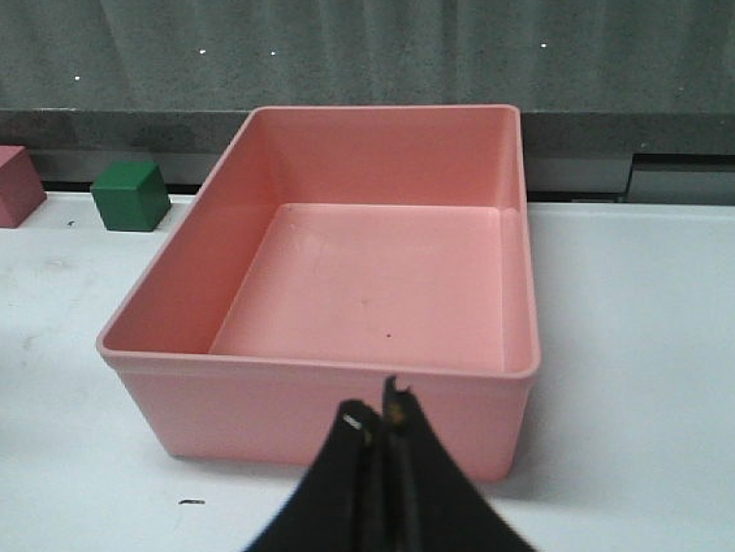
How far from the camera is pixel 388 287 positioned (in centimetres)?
52.9

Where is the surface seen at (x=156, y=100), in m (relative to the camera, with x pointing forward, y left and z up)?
(0.632, 0.207, 0.172)

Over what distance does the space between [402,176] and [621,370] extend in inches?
10.42

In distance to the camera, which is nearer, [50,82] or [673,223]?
[673,223]

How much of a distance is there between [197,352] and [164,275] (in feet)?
0.242

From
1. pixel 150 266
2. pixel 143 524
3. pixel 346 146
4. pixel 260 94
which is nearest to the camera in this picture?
pixel 143 524

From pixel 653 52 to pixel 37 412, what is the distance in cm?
63.1

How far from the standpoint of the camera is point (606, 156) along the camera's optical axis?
1.907 ft

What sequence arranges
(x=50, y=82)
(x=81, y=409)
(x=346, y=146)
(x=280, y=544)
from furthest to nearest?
(x=50, y=82) > (x=346, y=146) > (x=81, y=409) > (x=280, y=544)

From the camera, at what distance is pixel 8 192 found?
0.633 m

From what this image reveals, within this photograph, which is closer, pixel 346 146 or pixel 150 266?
pixel 150 266

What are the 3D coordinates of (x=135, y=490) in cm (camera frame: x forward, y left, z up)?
(40.1, 14.3, -13.2)

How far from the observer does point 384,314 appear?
50.2 cm

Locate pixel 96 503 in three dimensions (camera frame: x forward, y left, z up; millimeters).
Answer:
(395, 165, -138)

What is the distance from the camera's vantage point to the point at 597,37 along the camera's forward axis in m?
0.681

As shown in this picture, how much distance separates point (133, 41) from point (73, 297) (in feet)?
1.226

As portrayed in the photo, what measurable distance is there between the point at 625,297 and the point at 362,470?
0.461m

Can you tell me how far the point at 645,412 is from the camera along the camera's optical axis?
0.418 m

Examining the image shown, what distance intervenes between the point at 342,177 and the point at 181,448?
0.303 meters

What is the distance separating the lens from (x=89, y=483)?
407mm

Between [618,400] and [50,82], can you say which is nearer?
[618,400]

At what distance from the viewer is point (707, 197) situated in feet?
1.945

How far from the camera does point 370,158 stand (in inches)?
23.41
